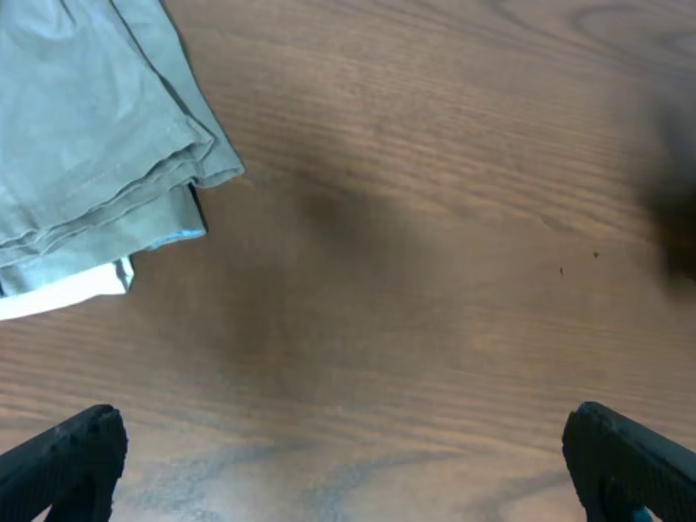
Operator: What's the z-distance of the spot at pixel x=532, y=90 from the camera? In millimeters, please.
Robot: 442 mm or so.
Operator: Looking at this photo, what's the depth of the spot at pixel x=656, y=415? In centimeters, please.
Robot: Roughly 35.6 cm from the viewpoint.
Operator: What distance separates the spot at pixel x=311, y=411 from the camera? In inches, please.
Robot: Its depth is about 12.4 in.
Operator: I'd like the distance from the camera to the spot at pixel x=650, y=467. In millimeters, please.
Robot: Close to 71 mm.
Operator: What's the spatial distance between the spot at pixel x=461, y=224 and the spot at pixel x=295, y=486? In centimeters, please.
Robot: Around 23.0 cm.
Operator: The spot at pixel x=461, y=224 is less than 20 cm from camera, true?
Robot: No.
